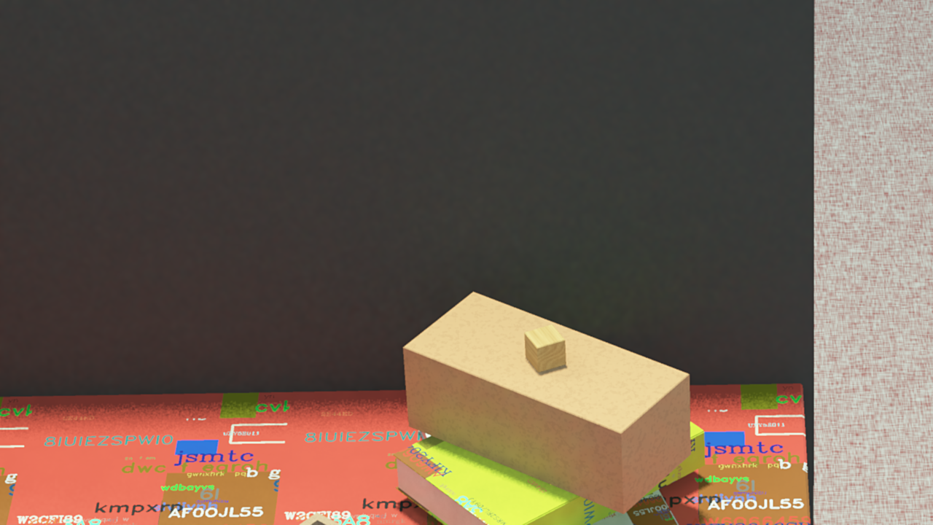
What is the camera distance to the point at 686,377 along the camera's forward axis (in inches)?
126.02

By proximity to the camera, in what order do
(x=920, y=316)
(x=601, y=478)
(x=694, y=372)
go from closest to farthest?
(x=601, y=478)
(x=694, y=372)
(x=920, y=316)

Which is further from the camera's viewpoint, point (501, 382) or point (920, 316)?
point (920, 316)

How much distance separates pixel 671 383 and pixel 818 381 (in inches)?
65.89

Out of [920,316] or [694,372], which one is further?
[920,316]

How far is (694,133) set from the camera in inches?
128.79

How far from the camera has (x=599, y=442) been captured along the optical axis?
3161mm

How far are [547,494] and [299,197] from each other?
0.340 m

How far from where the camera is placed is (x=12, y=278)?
338.0 cm

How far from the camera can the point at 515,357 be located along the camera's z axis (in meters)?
3.233

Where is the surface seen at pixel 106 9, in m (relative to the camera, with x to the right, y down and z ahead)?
(-0.297, -0.209, 3.226)

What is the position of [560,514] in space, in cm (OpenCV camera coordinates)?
(7.7, 20.6, 320.4)

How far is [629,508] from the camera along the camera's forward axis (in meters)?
3.189

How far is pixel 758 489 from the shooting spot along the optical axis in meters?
3.286

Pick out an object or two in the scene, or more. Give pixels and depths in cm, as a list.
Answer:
- cube (545,348): 320.3 cm

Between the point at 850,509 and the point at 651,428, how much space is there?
4.880 feet

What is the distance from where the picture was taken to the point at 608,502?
3189 mm

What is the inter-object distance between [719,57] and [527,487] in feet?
1.275
